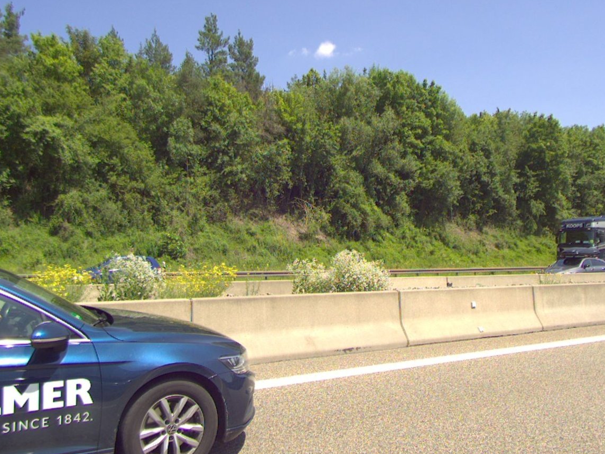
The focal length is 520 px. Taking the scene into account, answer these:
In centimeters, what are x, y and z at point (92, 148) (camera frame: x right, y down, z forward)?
(-1383, -495, 3371)

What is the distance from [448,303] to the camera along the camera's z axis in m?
8.99

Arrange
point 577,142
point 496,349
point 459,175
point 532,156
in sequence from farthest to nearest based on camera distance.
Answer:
1. point 577,142
2. point 532,156
3. point 459,175
4. point 496,349

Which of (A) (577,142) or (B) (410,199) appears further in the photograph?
(A) (577,142)

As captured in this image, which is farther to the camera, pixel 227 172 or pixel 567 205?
pixel 567 205

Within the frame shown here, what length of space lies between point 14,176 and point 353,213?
2479 centimetres

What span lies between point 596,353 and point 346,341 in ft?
12.0

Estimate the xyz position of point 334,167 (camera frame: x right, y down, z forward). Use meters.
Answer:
(2.65, -4.81, 44.71)

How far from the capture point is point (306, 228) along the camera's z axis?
4136 cm

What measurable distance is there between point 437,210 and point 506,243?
26.1 feet

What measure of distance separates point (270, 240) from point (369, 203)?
11.7 m

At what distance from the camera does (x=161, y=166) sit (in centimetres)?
3578

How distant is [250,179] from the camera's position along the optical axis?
136 ft

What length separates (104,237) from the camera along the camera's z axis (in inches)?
1230

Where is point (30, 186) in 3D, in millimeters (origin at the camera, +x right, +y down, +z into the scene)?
(-17086, -2433, 31942)

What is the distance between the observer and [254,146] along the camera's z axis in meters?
39.7

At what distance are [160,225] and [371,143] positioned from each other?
71.2ft

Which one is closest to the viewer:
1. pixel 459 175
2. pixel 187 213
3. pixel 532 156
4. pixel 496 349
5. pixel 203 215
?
pixel 496 349

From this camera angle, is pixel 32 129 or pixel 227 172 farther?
pixel 227 172

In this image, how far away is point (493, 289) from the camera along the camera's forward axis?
9.70m

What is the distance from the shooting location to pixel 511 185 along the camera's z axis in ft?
197

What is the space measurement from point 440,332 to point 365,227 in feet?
117

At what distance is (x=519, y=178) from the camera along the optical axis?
5999 cm
